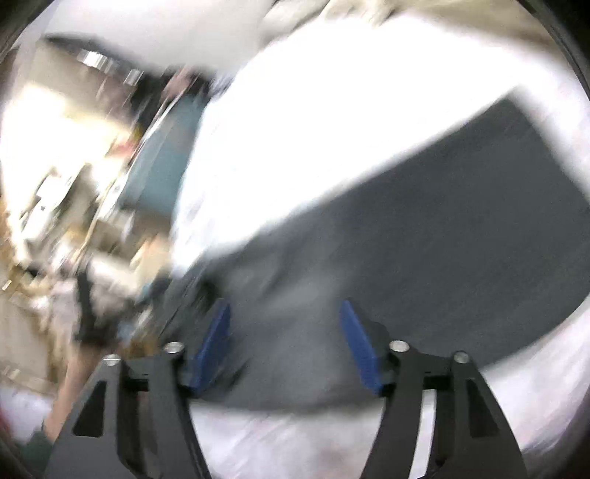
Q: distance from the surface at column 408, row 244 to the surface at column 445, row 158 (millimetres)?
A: Approximately 105 millimetres.
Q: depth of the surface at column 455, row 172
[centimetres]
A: Approximately 17 centimetres.
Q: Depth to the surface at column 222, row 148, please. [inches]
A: Approximately 24 inches.
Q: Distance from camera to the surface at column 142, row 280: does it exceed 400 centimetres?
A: No.
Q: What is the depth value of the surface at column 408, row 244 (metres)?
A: Approximately 0.19 metres.
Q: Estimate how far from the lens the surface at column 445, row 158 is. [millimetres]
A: Approximately 184 millimetres.
